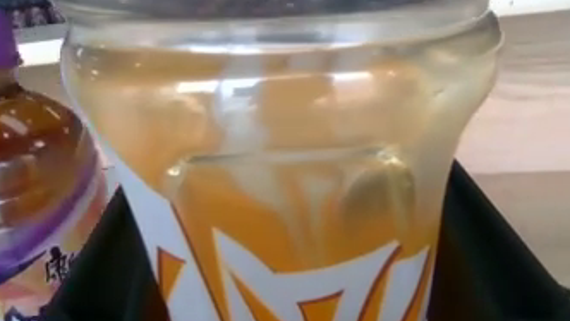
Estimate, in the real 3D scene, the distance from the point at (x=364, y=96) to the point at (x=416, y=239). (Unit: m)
0.024
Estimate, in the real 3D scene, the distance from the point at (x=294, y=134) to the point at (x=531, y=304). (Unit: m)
0.045
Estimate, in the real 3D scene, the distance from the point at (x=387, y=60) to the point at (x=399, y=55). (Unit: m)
0.002
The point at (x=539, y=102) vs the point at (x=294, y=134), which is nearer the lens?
point at (x=294, y=134)
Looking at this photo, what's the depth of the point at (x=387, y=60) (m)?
0.071
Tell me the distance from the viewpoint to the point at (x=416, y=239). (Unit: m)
0.082
